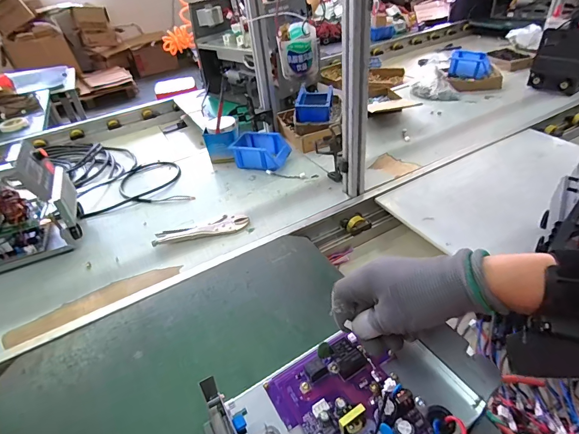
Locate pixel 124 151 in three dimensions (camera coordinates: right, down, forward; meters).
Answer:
(-0.660, -0.263, 1.377)

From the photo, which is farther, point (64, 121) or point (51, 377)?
point (64, 121)

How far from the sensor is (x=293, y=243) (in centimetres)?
74.2

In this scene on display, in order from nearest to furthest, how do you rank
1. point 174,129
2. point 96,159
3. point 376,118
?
point 376,118
point 96,159
point 174,129

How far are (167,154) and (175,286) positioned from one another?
84.3 cm

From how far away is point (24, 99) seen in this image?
1685 millimetres

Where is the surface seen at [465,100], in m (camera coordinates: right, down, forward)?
(0.636, -0.420, 1.247)

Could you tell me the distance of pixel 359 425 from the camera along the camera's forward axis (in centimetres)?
31.0

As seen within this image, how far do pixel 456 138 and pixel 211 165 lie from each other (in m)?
0.755

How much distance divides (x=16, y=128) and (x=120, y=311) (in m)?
1.315

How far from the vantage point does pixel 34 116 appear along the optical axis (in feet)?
5.178

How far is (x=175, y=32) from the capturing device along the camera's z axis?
1463 mm

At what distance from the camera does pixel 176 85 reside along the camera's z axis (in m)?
2.433

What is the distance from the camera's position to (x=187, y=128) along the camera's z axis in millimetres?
1517

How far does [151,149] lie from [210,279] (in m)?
0.912

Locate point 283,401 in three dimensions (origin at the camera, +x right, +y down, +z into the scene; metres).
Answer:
(-0.006, 0.186, 0.347)

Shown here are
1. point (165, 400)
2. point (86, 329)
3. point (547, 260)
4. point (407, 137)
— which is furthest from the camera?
point (407, 137)

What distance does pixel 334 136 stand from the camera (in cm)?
83.6

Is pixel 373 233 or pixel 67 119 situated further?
pixel 67 119

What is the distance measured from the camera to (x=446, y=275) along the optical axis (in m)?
0.266

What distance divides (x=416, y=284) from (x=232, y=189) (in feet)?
2.366

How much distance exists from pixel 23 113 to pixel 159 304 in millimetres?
1533
